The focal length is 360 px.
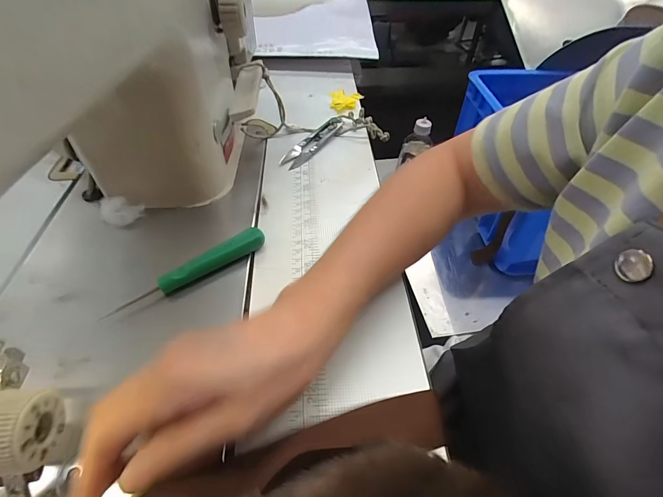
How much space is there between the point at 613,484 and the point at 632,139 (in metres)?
0.163

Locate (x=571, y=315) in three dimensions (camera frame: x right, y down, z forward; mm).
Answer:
(122, 34, 182)

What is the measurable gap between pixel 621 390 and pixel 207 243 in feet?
1.005

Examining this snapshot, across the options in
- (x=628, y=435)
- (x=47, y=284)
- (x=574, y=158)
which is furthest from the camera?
(x=47, y=284)

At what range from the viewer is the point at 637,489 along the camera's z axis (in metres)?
0.145

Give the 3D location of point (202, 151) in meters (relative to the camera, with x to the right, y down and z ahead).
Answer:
(-0.111, -0.084, 0.305)

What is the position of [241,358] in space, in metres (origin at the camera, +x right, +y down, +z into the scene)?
(-0.042, 0.052, 0.167)

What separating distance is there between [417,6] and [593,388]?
89.2cm

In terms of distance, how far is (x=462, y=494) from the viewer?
167mm

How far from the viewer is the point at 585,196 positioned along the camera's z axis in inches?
8.14

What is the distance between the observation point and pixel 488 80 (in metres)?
0.704

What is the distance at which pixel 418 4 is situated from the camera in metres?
0.802

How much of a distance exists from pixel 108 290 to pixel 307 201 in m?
0.179

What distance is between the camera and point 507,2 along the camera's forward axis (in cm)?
83.5

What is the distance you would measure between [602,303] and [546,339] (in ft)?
0.108

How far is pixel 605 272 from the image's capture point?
0.172m

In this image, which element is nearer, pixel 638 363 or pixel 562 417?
pixel 638 363

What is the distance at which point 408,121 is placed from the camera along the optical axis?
1.467 metres

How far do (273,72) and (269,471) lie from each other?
0.529 meters

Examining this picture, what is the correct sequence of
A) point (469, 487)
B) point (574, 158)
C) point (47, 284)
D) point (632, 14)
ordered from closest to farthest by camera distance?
point (469, 487), point (574, 158), point (47, 284), point (632, 14)

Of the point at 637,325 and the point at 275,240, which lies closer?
the point at 637,325

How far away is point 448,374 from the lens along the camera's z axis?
0.363 m

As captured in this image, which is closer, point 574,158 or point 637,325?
point 637,325
